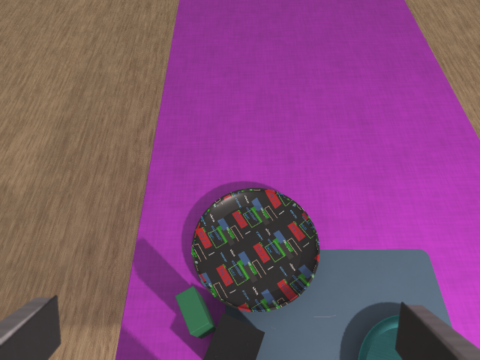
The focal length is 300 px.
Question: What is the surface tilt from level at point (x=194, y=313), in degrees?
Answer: 0°

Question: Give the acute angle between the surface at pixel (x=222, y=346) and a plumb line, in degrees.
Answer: 90°

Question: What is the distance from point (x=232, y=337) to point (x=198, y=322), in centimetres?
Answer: 6.0cm

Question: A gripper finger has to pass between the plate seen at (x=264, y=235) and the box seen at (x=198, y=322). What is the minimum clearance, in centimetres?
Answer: 1.2cm

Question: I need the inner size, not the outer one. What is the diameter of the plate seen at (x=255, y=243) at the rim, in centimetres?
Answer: 20.7cm

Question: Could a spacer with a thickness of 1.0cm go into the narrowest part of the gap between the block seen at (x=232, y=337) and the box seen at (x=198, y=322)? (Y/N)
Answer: N

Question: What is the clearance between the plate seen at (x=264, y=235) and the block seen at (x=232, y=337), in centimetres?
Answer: 1.5cm

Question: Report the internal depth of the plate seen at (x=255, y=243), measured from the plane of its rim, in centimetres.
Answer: 1.8cm

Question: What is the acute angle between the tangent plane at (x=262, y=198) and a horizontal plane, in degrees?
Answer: 31°

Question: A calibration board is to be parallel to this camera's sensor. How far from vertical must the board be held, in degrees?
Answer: 59°

